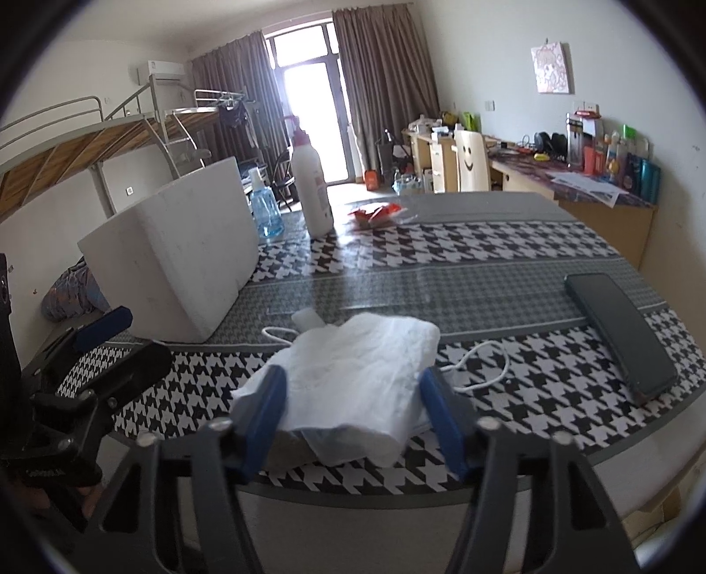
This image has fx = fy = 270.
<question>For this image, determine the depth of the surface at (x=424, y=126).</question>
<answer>Looking through the camera, the surface at (x=424, y=126) is about 226.3 centimetres away.</answer>
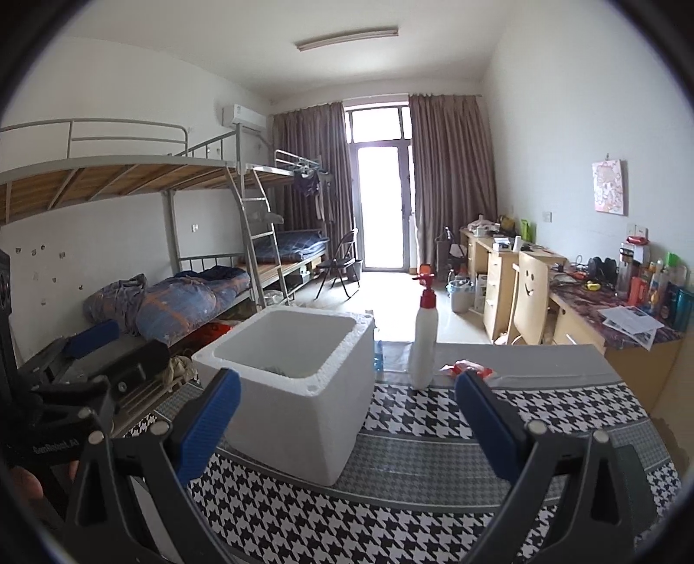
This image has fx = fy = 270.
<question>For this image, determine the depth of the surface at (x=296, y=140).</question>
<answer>Looking through the camera, the surface at (x=296, y=140) is about 360.0 centimetres away.</answer>
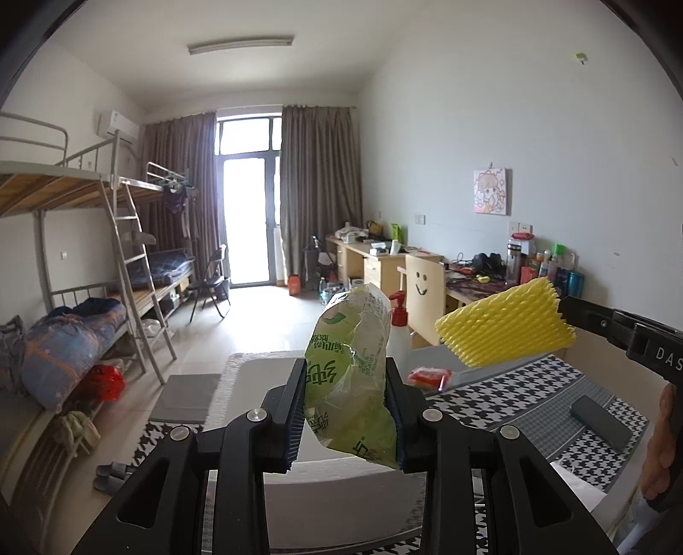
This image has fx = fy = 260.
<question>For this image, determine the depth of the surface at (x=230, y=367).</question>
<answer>Looking through the camera, the surface at (x=230, y=367) is about 26.0 centimetres away.</answer>
